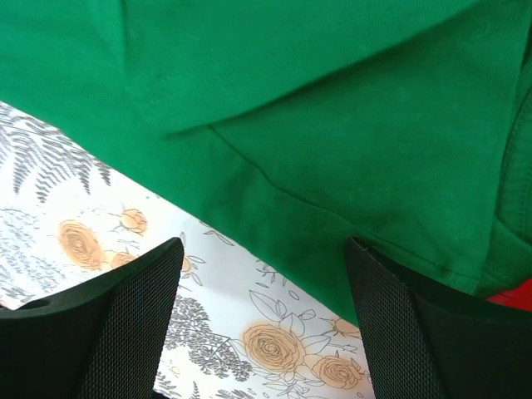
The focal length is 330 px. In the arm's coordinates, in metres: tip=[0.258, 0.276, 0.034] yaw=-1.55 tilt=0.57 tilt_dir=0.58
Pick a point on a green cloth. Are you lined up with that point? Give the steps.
Green cloth: at (307, 125)
Spot straight below the gripper: (273, 229)
Offset right in the picture ~ 0.014 m
Offset up in the picture ~ 0.053 m
Picture right, in the arm's axes = (cos(yaw), sin(yaw)) = (cos(-1.55), sin(-1.55)) = (0.021, -1.000)
Picture up, in the arm's axes = (-sin(yaw), cos(yaw)) = (1.000, 0.021)
Move = offset right * picture right + offset up * picture up = 0.014 * (0.021, -1.000) + 0.053 * (1.000, 0.021) = (0.053, -0.013) m
New position = tip + move = (0.258, 0.276) + (0.053, -0.013) = (0.311, 0.263) m
Length of the move = sqrt(0.053**2 + (-0.013)**2) = 0.055 m
Lined up (within 0.02 m)? 0.055 >= 0.02, so no
